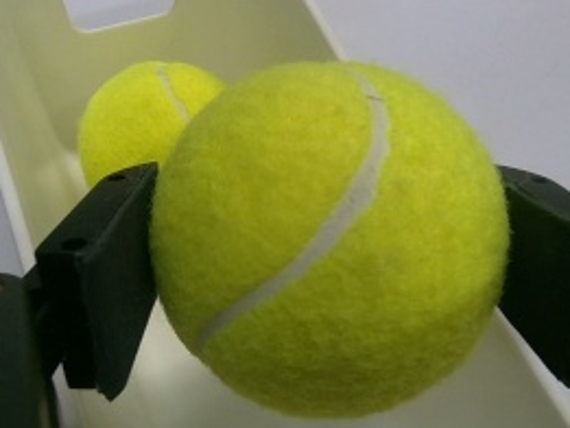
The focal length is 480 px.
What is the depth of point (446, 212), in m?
0.076
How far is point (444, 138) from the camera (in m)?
0.080
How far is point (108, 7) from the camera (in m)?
0.260
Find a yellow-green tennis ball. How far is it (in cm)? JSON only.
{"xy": [147, 101], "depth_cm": 15.9}
